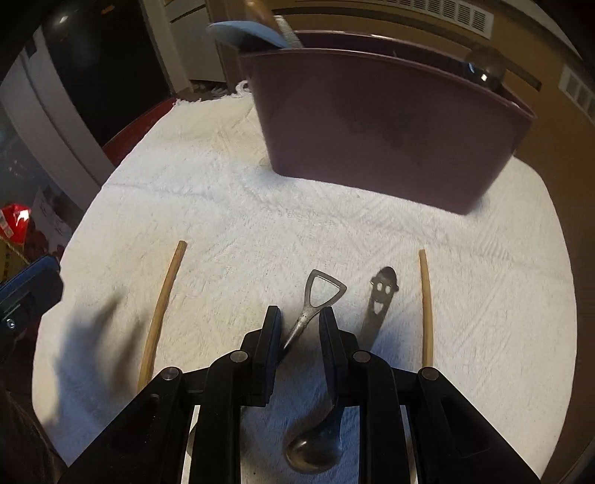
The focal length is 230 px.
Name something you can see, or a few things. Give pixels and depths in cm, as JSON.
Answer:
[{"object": "spoon handle", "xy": [311, 303], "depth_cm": 13.3}]

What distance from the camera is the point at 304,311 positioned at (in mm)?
131

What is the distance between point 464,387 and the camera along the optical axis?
0.316ft

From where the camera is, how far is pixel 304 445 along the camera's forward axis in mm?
91

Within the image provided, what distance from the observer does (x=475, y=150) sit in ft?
0.32

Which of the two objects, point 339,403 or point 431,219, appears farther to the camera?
point 431,219

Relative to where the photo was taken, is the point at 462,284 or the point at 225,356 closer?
the point at 225,356

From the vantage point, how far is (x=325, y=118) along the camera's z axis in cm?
12.2

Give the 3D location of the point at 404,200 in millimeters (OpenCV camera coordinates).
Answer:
(83, -40, 162)

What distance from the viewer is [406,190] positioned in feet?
0.50

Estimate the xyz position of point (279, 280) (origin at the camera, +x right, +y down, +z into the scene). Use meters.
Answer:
(-0.012, 0.017, 0.141)

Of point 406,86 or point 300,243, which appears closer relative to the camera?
point 406,86

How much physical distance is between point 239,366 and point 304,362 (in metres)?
0.06

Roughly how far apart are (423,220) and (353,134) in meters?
0.08

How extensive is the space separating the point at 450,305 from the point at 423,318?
0.91 inches

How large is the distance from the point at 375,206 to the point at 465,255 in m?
0.08

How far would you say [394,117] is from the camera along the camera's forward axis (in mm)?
105

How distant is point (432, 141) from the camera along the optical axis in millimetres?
109
